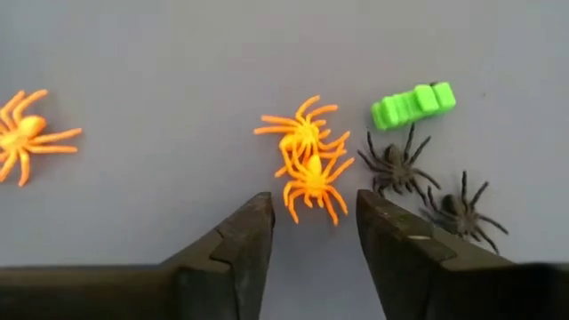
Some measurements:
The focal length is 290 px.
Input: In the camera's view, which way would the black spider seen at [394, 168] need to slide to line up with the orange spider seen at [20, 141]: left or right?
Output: Left.
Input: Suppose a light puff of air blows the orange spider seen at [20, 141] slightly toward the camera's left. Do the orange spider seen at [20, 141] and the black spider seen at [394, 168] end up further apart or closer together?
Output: Further apart.
